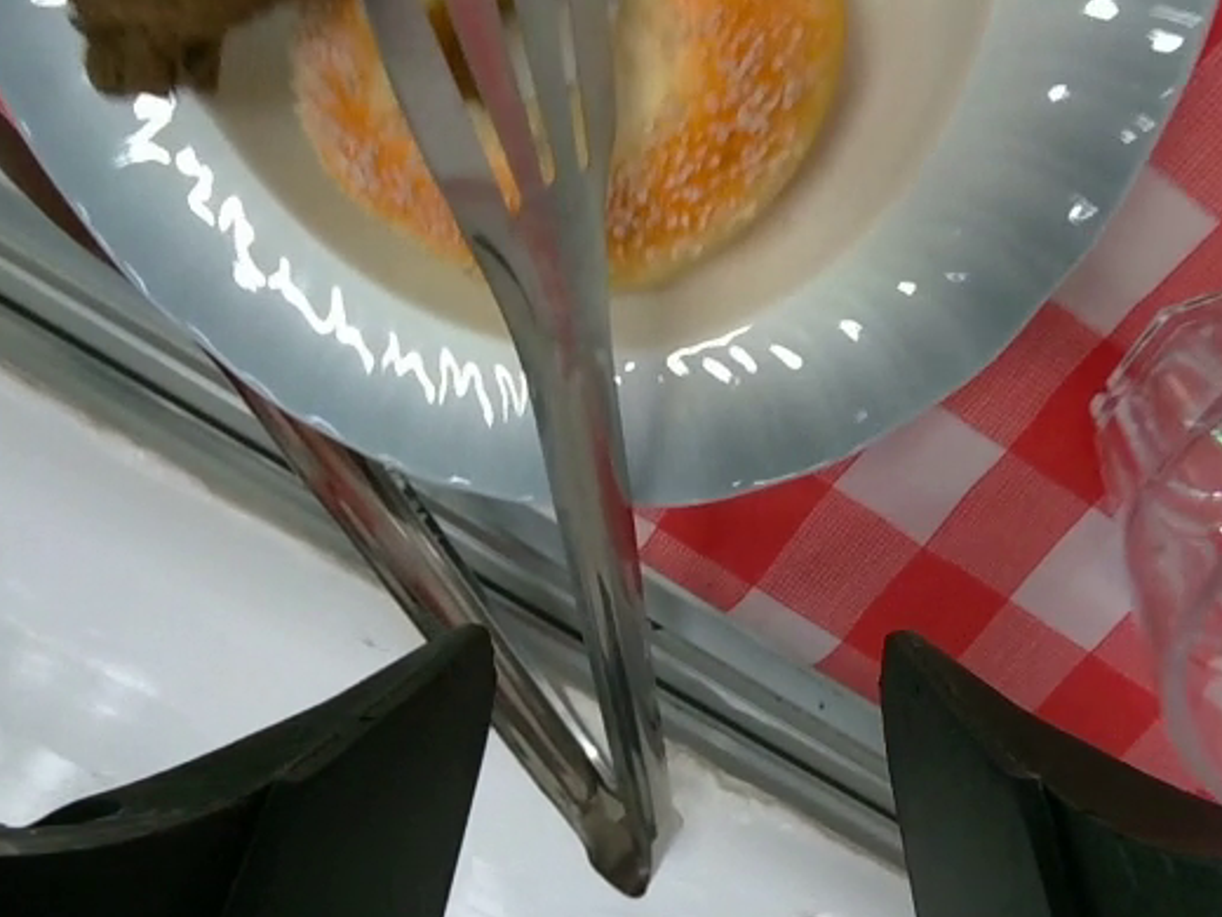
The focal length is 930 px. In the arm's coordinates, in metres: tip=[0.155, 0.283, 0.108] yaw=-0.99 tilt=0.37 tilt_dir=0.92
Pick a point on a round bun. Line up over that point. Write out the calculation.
Round bun: at (727, 55)
Spot straight below the gripper: (722, 503)
Error right in the picture ≈ 0.001 m
Error up in the picture ≈ 0.083 m
Picture right, in the arm's axes = (cos(yaw), sin(yaw)) = (cos(-0.99), sin(-0.99)) = (0.549, -0.836)
Picture up, in the arm's axes = (-sin(yaw), cos(yaw)) = (0.836, 0.549)
Move = error right × picture right + error up × picture up = 0.001 × (0.549, -0.836) + 0.083 × (0.836, 0.549) = (0.070, 0.045) m
Goal = tip + move = (0.155, 0.283) + (0.070, 0.045) = (0.225, 0.328) m
Length of the move = √(0.070² + 0.045²) = 0.083 m
Lined up before the move (within 0.02 m)? 0.083 ≥ 0.02, so no
